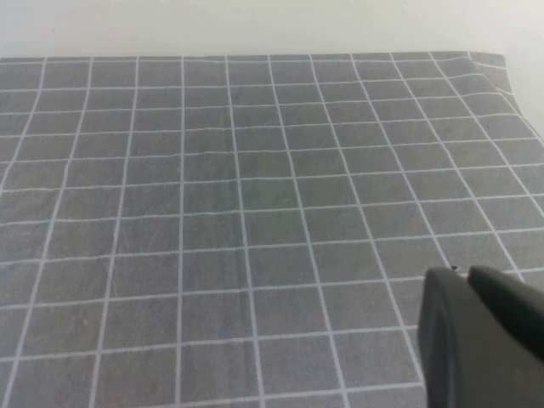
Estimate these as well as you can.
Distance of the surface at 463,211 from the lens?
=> 46.1 cm
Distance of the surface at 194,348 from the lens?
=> 34.4 cm
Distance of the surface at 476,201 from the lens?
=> 47.2 cm
